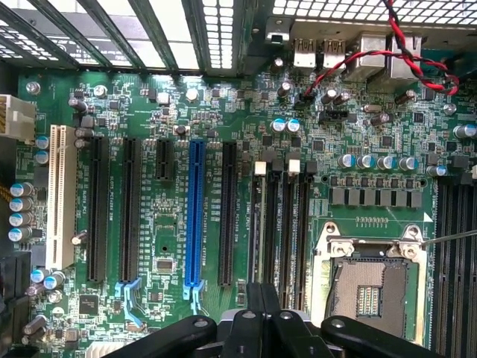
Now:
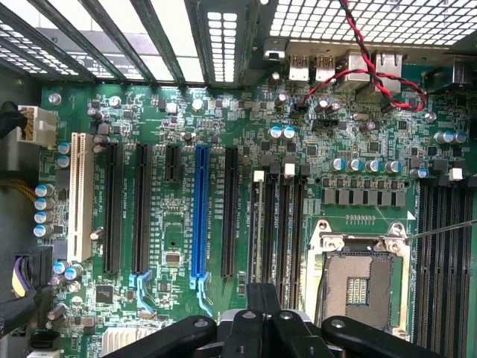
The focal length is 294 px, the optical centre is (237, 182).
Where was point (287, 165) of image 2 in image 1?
[291, 161]
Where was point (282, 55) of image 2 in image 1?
[286, 38]
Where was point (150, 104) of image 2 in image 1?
[139, 94]
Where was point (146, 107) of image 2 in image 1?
[135, 98]
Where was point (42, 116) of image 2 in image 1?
[16, 106]
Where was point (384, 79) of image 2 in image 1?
[401, 64]
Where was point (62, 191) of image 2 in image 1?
[41, 190]
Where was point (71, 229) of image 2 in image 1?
[50, 232]
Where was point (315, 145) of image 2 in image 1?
[322, 140]
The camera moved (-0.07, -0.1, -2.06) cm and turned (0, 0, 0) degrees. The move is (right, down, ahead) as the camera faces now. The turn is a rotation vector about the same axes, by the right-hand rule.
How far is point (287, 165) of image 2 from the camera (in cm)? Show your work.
Same point in image 1: (291, 161)
Lens distortion: small
With the camera's turn undone = (291, 161) rotated by (0, 0, 0) degrees = (291, 161)
Parallax in x = 291 - 287 = 4 px, too small to triangulate
Depth by eye ~ 19.3 cm
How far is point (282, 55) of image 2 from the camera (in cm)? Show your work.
Same point in image 1: (286, 38)
Lens distortion: small
With the camera's turn undone = (286, 38) rotated by (0, 0, 0) degrees = (286, 38)
Parallax in y = 38 - 55 = -17 px
Pixels from centre = 38 - 182 = -144 px
Depth = (focal length * move down - pixels from centre * move ahead) / parallax = (294 * (-0.1) - (-144) * (-2.06)) / (-17) = (-29.4 - 296.64) / (-17) = -326.04 / (-17) = 19.2 cm
